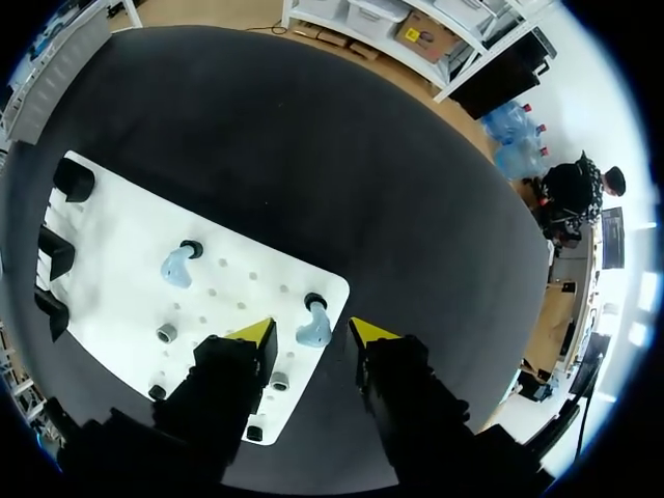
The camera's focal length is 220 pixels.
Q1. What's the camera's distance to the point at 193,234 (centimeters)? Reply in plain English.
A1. The scene depth at the point at 193,234 is 11.9 centimetres.

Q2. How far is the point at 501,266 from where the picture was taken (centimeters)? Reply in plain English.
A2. From the viewpoint of this photo, the point at 501,266 is 17.9 centimetres away.

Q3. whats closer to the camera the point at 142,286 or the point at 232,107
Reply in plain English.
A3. When the point at 142,286 and the point at 232,107 are compared by distance to the camera, the closer is the point at 142,286.

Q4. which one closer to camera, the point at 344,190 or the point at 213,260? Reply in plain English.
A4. The point at 344,190 and the point at 213,260 differ in depth, and the closer of them is the point at 213,260.

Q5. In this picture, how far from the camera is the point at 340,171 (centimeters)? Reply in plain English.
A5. The picture puts the point at 340,171 at a depth of 14.6 centimetres.

